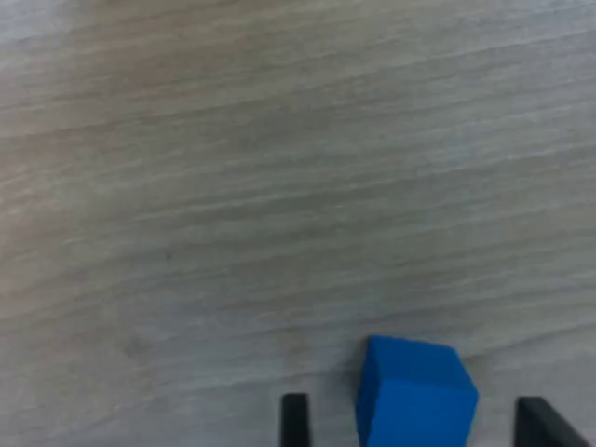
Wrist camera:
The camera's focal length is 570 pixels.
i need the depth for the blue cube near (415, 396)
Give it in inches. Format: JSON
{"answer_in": 5.7}
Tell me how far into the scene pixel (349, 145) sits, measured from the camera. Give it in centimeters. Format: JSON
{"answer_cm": 15.5}
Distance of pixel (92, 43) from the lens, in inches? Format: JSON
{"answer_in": 5.8}
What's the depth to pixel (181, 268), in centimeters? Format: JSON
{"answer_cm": 16.3}
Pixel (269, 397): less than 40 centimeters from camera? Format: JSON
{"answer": true}
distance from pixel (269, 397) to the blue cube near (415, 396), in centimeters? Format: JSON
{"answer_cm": 4.9}
